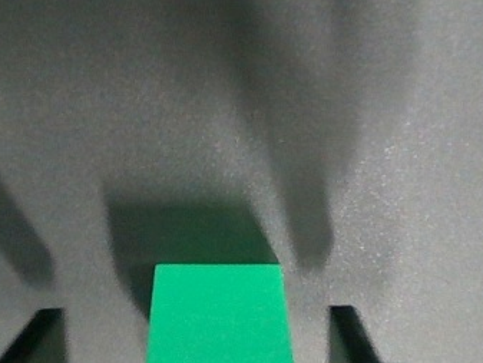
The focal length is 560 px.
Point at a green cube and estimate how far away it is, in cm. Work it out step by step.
Pixel: (218, 350)
Opposite edges: (148, 357), (291, 357)
Size in pixels = 291 - 148 = 143 px
Actual size: about 3.4 cm
Distance = focal length * actual size / size in pixels = 560 * 3.4 / 143 = 13.3 cm
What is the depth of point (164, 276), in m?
0.149
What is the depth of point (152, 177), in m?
0.133
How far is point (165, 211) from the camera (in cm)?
13.9
